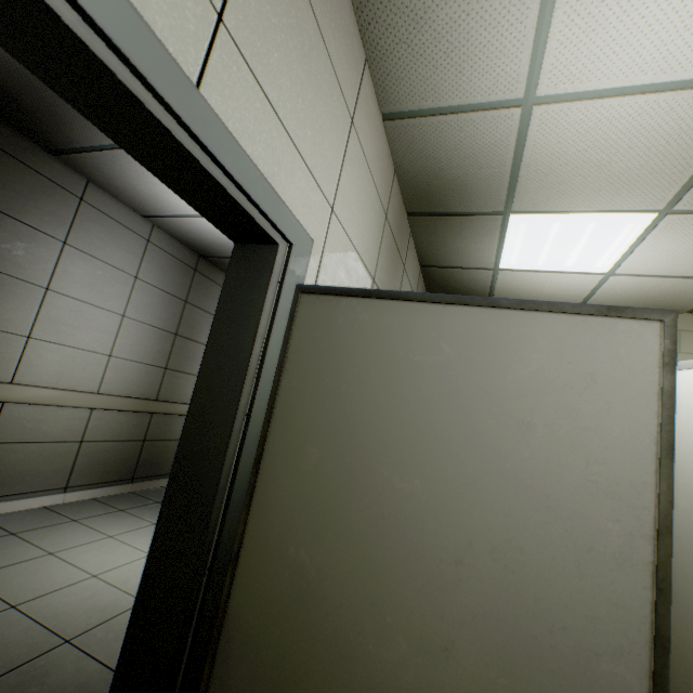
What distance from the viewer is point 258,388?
3.96 ft

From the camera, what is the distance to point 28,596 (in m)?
2.21

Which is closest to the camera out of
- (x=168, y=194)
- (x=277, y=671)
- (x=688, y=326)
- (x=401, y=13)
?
(x=277, y=671)

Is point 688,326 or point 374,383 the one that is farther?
point 688,326

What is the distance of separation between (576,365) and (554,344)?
80 mm

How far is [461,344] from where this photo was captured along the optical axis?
112cm

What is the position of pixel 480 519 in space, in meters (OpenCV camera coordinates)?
(0.38, 0.49, 0.99)

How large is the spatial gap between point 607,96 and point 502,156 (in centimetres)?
57

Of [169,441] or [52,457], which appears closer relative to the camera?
[52,457]

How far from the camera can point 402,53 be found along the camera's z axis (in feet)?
5.64

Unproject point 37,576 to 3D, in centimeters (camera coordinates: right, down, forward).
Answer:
(-215, 160, 241)

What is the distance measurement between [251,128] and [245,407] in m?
0.88

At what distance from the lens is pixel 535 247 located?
3.13 metres

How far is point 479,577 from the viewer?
0.95 metres

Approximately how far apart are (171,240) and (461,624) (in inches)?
196

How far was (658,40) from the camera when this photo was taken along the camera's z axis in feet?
4.79

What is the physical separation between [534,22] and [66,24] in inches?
69.9

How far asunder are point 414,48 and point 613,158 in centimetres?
136

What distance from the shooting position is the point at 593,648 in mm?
848

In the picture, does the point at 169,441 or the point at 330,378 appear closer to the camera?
the point at 330,378

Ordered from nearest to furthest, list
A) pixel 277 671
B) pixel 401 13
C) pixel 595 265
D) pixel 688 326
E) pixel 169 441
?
pixel 277 671 → pixel 401 13 → pixel 595 265 → pixel 688 326 → pixel 169 441

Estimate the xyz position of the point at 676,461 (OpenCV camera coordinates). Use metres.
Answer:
(1.16, 0.40, 1.22)

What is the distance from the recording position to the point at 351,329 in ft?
4.10
